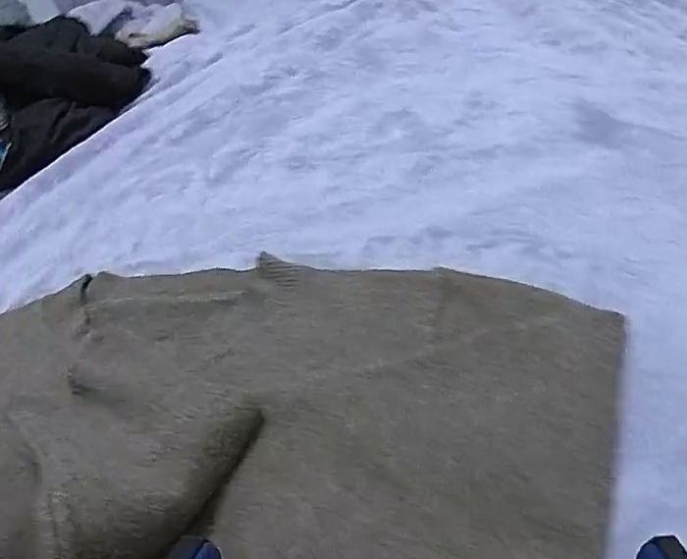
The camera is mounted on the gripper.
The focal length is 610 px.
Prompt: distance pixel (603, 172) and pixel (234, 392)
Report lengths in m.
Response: about 0.238 meters

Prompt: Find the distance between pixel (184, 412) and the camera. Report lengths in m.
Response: about 0.243 meters

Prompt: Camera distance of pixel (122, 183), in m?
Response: about 0.501 meters

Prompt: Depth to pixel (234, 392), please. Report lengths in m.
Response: about 0.260 meters

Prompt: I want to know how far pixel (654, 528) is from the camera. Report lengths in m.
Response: about 0.160 meters

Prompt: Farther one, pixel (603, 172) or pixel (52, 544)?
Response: pixel (603, 172)

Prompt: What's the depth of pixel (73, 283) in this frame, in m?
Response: about 0.378 meters

